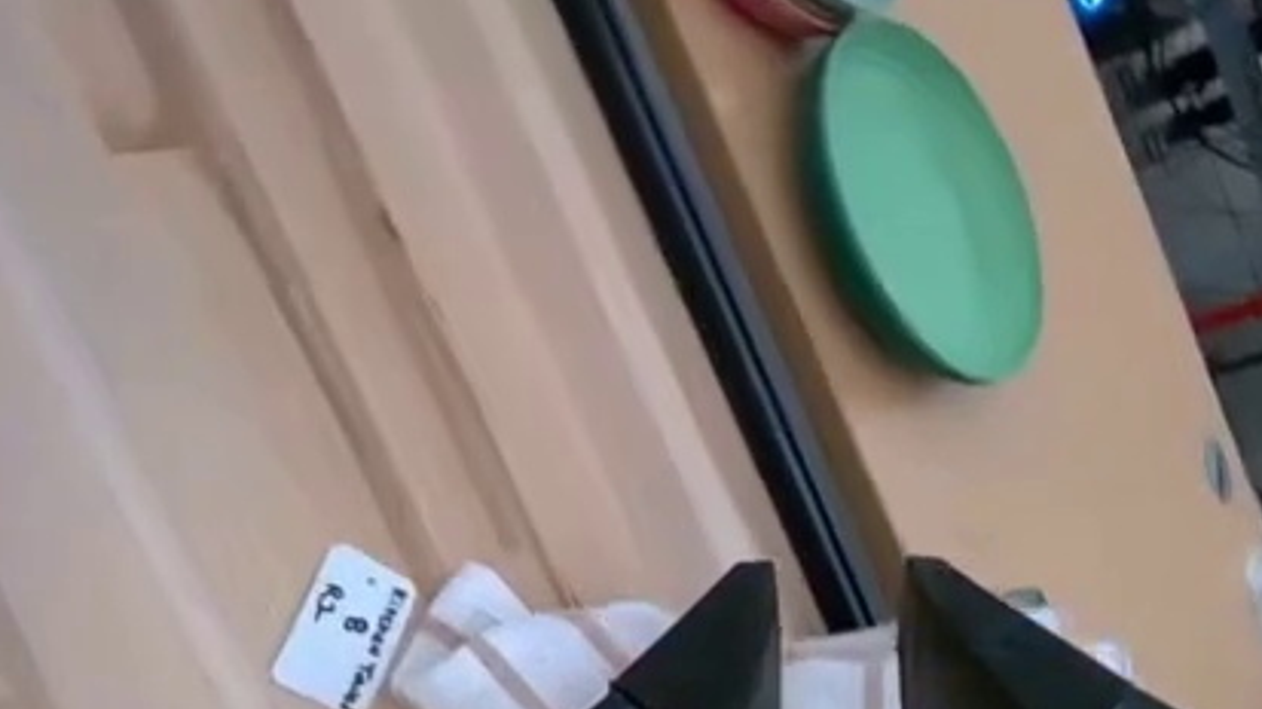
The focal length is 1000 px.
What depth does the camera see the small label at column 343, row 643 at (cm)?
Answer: In camera coordinates, the small label at column 343, row 643 has a depth of 32.6 centimeters.
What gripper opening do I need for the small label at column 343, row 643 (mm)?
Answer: The width across the small label at column 343, row 643 works out to 34 millimeters.
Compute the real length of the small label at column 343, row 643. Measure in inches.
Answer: The estimated length of the small label at column 343, row 643 is 1.9 inches.
